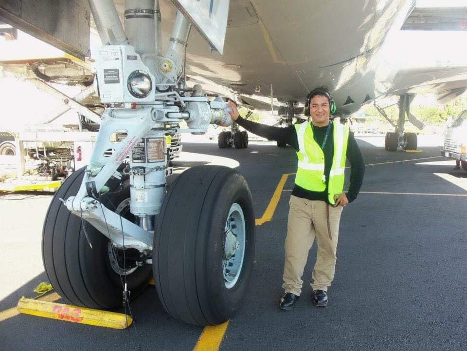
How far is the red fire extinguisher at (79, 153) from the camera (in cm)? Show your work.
Edge pixels: (78, 146), (79, 161)
Actual size ≈ 23.8 cm
Apparent size = sqrt((79 - 78)^2 + (161 - 146)^2) = 15 px
Focal length ≈ 390 px
Distance from the camera = focal length * actual size / apparent size = 390 * 23.8 / 15 = 618.8 cm
